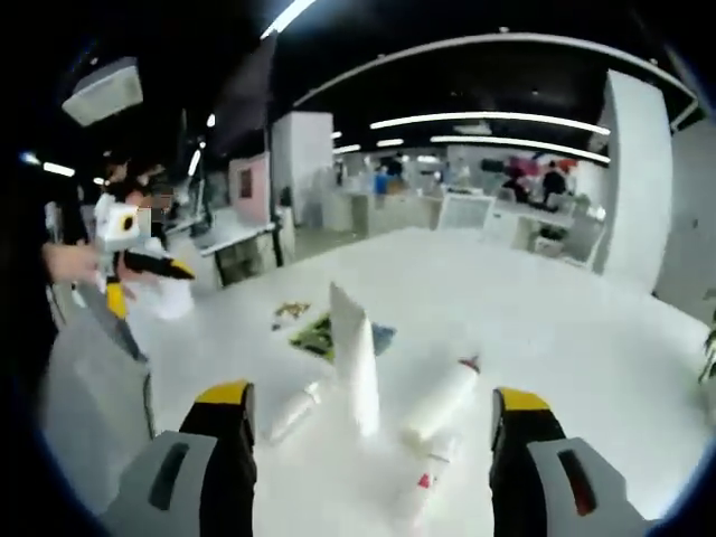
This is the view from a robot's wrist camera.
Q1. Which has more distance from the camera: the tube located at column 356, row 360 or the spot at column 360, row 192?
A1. the spot at column 360, row 192

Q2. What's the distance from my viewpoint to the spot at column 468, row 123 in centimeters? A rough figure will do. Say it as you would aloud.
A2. three hundred forty-six centimetres

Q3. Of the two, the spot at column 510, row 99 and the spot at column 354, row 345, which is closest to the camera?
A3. the spot at column 354, row 345

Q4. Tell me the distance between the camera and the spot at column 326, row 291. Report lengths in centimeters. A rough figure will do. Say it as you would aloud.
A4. fifty-seven centimetres

